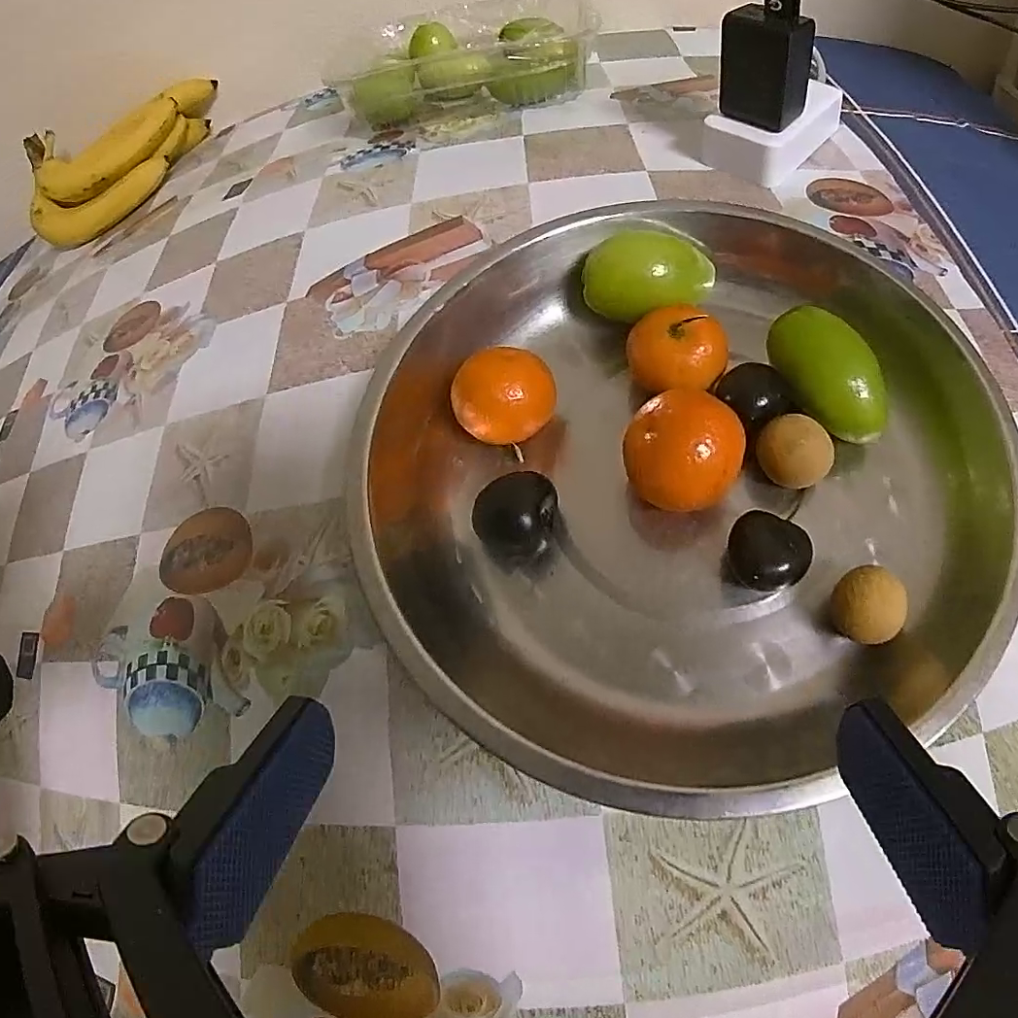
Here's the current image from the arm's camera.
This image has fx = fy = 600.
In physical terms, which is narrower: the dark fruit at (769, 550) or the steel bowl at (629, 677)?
The dark fruit
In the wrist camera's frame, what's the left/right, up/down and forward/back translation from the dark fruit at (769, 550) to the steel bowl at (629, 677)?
1.6 inches left, 1.6 inches down, 0.4 inches forward
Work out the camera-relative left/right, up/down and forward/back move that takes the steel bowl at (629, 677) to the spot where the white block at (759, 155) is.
3.1 inches right, 9.6 inches up, 3.0 inches forward
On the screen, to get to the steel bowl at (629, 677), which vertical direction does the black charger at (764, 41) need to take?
Down
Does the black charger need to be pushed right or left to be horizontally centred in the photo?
Left
